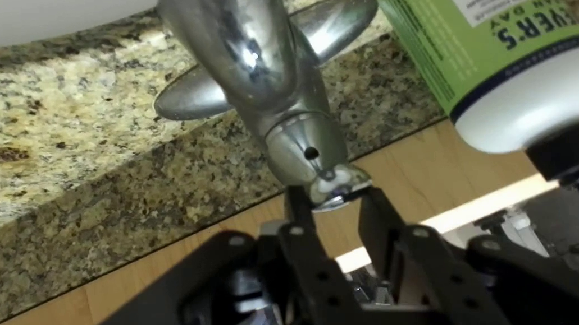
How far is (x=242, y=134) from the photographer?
0.316 m

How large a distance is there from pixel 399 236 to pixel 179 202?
21.2 centimetres

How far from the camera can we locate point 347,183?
0.170 m

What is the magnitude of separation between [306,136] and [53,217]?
0.790 ft

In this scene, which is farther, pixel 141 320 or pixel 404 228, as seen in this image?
pixel 404 228

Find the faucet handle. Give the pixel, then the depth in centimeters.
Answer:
(337, 179), 17.0 centimeters

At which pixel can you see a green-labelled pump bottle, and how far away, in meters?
(488, 37), 0.188 meters

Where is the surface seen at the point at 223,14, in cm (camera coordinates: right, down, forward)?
(-2.1, -4.8, 13.3)

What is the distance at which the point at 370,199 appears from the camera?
6.53 inches

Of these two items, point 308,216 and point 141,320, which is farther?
point 308,216

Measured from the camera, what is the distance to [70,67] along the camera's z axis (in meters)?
0.220

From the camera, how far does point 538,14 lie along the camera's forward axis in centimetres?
18.4

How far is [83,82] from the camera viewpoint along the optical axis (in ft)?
0.765

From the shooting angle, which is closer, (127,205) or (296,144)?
(296,144)

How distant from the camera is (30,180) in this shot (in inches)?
11.84

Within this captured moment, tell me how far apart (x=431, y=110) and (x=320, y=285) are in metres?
0.220

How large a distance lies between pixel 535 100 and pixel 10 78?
254 millimetres

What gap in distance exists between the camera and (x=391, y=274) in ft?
0.467

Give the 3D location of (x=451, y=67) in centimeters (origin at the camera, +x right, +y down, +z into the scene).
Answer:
(7.6, -4.5, 20.0)
